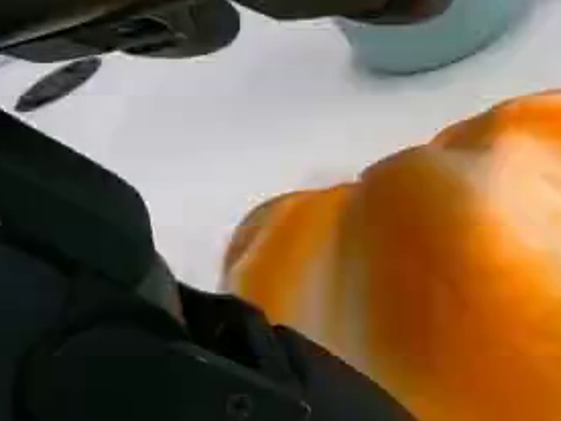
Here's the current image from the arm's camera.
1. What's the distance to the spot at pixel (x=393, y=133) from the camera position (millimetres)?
Roughly 297 millimetres
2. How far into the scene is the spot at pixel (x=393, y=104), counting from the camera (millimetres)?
Roughly 315 millimetres
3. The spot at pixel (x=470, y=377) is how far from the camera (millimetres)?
Roughly 148 millimetres
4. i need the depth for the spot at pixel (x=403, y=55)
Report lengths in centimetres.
Roughly 32.3 centimetres
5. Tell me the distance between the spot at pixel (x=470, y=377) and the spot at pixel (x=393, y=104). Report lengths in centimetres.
Roughly 18.2 centimetres
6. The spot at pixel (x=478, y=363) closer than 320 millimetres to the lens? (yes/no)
Yes
